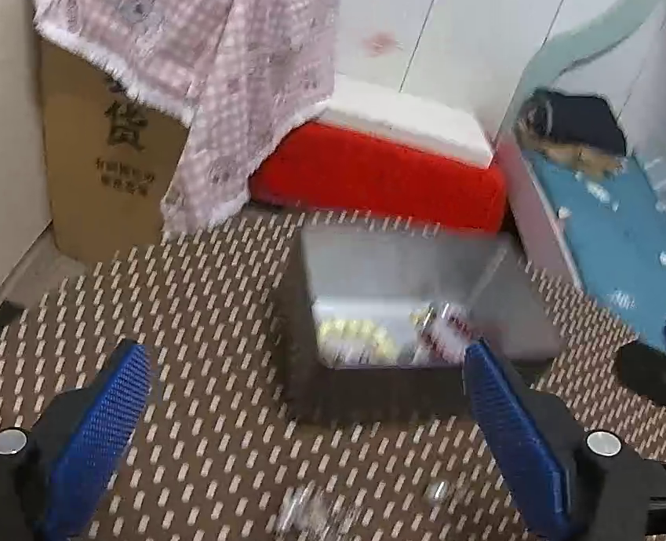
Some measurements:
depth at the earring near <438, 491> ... 23.3 centimetres
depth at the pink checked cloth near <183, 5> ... 67.8 centimetres
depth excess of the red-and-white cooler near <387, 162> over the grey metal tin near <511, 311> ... 103.4 centimetres
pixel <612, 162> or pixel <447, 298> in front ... pixel <447, 298>
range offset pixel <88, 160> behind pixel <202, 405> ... 72.0 centimetres
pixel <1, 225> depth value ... 88.0 centimetres
